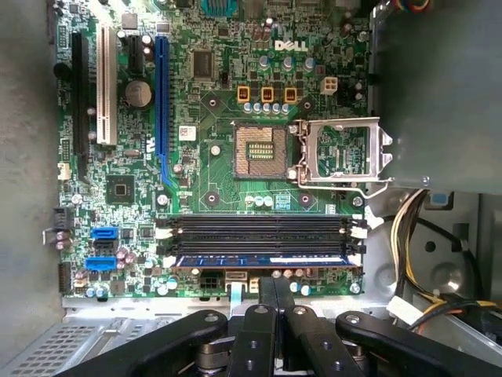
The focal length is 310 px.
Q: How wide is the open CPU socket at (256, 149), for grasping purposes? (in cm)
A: Looks like 4.1 cm.
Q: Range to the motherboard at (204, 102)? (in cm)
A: 24.5 cm.
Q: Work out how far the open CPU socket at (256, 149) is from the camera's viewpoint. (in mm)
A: 248 mm or so.
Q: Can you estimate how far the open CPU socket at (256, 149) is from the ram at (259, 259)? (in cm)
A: About 8.6 cm, straight-line.
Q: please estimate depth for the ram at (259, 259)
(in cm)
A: Its depth is about 23.5 cm.
